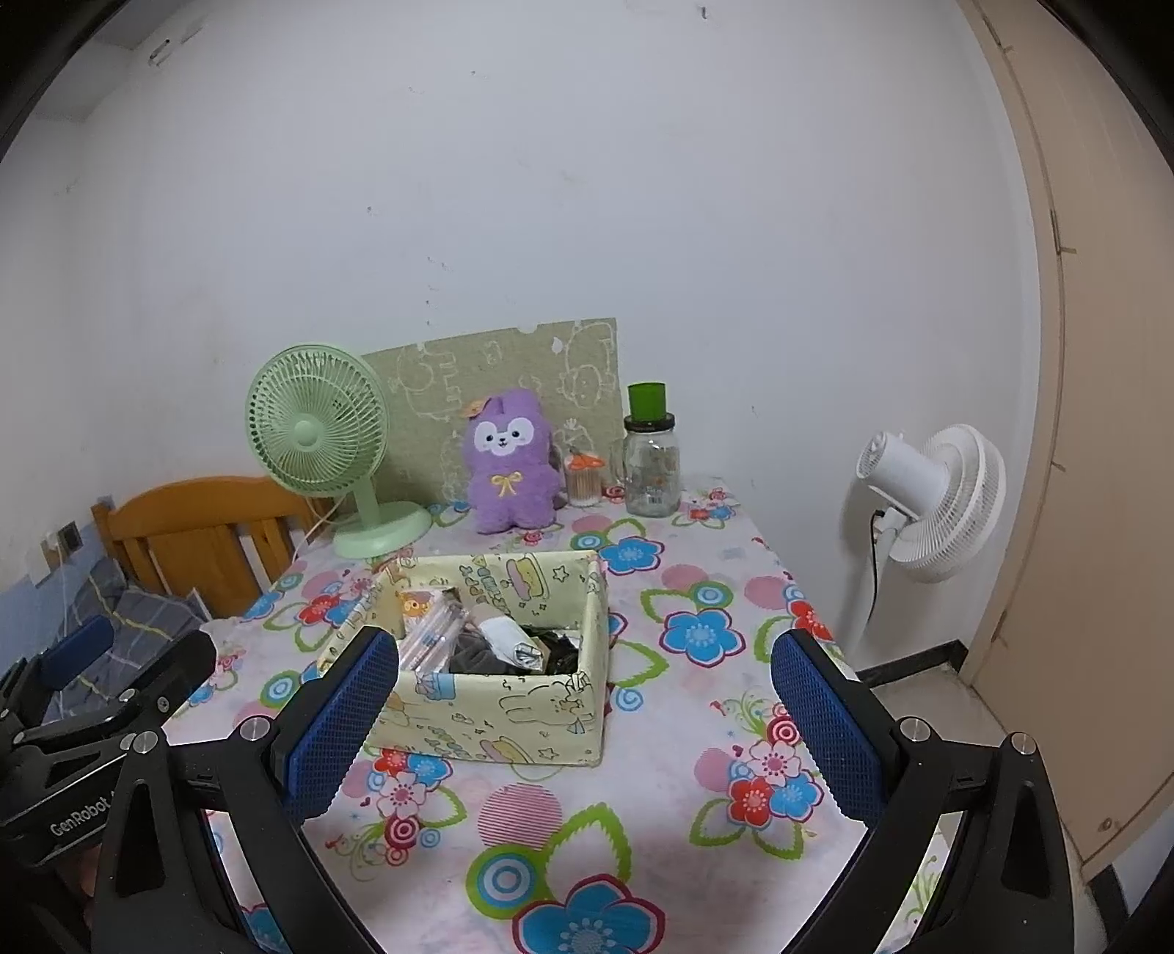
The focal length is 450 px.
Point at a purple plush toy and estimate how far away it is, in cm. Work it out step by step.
Position in the image: (515, 481)
Edges: (465, 464), (549, 456)
Size in pixels = sqrt((549 - 465)^2 + (464 - 456)^2) = 84 px
Real size: about 12.8 cm
Distance from the camera = focal length * real size / size in pixels = 450 * 12.8 / 84 = 68.6 cm
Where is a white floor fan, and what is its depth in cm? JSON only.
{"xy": [947, 488], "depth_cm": 56.5}
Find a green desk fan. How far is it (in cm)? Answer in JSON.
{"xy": [315, 398], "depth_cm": 48.8}
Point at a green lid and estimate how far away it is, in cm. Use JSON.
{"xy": [646, 398], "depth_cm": 59.1}
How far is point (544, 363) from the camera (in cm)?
70.1
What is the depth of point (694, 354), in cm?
69.8
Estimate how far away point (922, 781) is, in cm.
4.8
